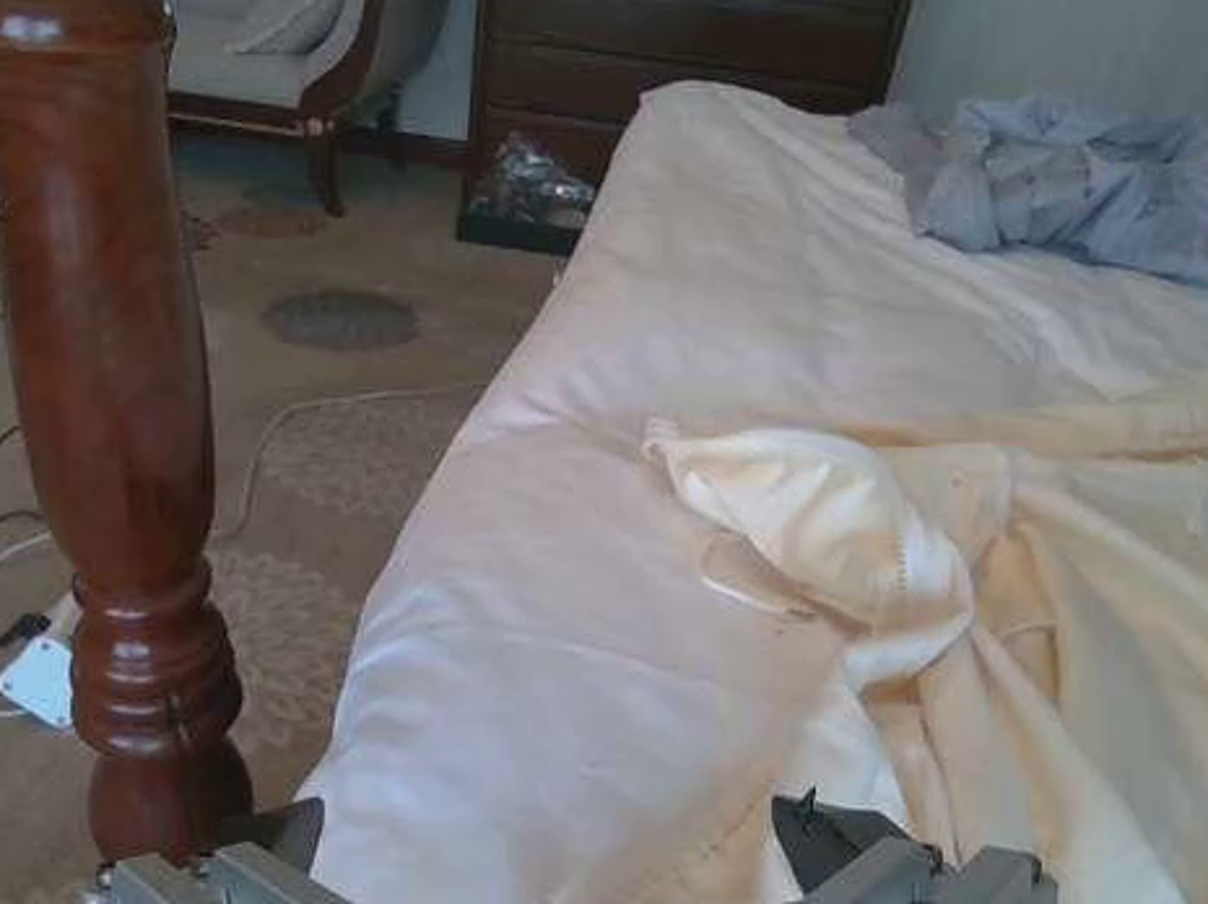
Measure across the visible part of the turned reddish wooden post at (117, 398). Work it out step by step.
Physical span ≈ 9.0 cm
Edges: (18, 410), (207, 389)
Span in the image = sqrt((207 - 18)^2 + (410 - 389)^2) = 190 px
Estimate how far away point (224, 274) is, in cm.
249.0
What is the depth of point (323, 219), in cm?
290.8
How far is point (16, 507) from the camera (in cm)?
158.2
